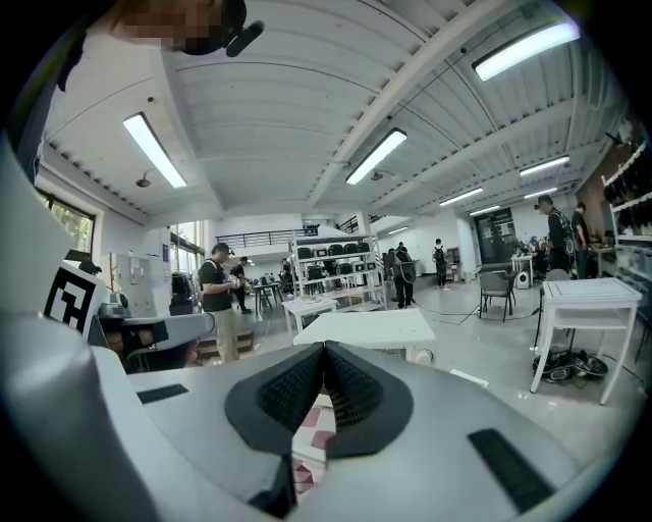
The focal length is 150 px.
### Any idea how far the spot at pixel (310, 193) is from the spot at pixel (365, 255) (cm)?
187 cm

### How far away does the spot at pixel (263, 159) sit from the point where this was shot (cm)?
186 cm

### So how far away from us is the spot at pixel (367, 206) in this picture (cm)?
405 cm

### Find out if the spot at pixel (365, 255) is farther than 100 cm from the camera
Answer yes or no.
Yes

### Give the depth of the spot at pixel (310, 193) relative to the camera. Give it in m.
3.14 m

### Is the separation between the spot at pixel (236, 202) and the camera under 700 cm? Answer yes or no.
Yes

